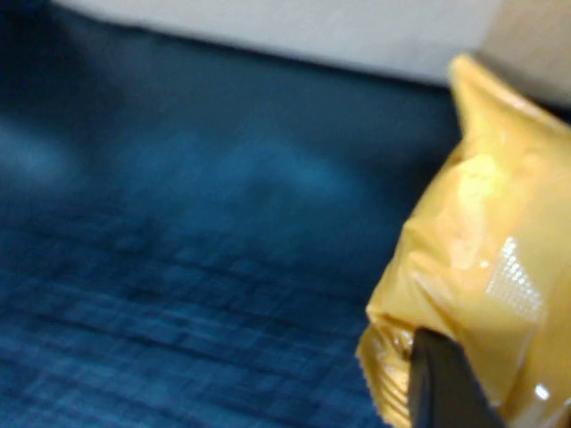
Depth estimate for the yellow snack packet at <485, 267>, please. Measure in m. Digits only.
0.12
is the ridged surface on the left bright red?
no, it's dark blue
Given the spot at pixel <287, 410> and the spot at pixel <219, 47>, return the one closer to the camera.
spot at pixel <287, 410>
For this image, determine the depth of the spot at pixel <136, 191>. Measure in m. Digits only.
0.16
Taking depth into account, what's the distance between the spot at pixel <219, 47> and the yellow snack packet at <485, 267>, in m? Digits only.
0.10
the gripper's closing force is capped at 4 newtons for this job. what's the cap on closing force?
the closing force is capped at 4 newtons.
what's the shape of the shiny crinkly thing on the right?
it's a puffy, roughly pillow-like shape with a pointed corner at the top.
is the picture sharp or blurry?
it's pretty blurry overall, with soft edges and little fine detail.
